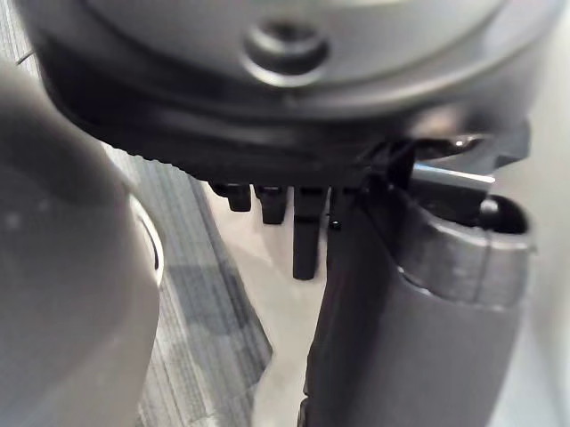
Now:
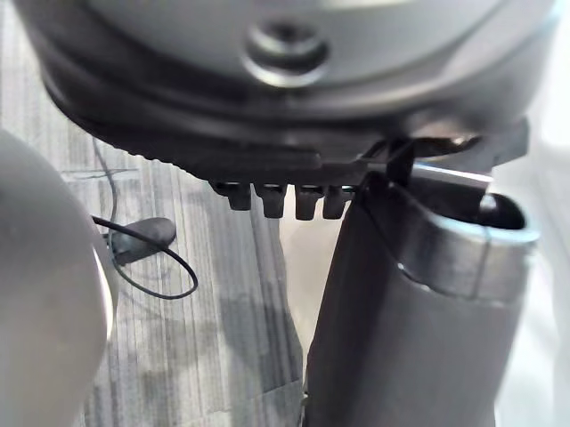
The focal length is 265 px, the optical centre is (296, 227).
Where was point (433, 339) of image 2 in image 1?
moved
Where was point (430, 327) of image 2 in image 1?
moved
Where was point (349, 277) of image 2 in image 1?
on the gripper
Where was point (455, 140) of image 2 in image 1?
moved
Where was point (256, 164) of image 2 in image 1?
on the gripper
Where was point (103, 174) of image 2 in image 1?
hidden
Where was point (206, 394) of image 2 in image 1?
[184, 404]
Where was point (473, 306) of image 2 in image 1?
moved
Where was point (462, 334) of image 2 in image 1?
moved
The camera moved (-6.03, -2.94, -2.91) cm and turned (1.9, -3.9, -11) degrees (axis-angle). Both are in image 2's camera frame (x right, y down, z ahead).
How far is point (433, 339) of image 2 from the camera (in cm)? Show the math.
In image 1: it moved, so can't triangulate
Depth by eye ≈ 4.8 cm
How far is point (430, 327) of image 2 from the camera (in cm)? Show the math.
In image 1: it moved, so can't triangulate
Depth by eye ≈ 4.7 cm
